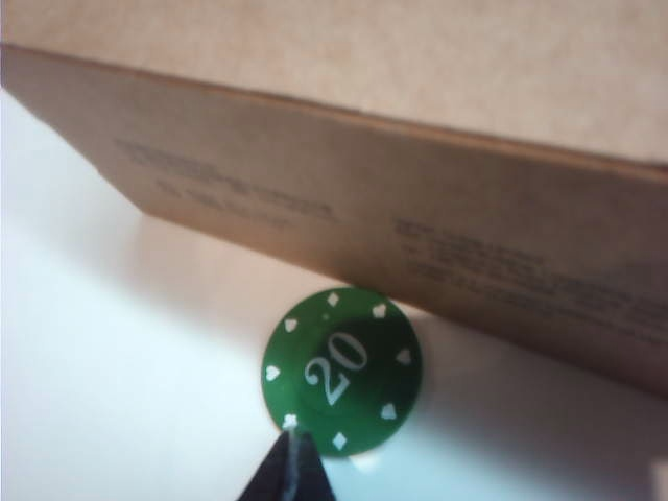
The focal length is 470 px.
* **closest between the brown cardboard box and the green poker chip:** brown cardboard box
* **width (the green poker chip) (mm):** 39
